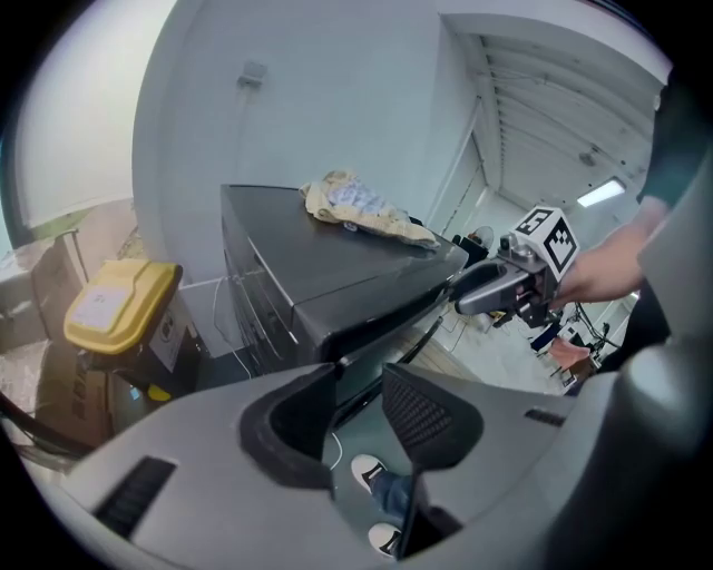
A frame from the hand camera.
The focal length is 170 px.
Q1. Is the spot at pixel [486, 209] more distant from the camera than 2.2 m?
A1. yes

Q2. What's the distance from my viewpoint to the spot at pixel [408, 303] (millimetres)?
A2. ~156 mm

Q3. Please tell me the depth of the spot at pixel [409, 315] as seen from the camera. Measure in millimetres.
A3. ~164 mm

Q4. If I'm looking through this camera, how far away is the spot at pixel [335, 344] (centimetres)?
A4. ~11.2 cm

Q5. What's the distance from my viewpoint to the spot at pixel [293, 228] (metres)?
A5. ~0.214 m

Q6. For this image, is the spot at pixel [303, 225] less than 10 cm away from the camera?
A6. no

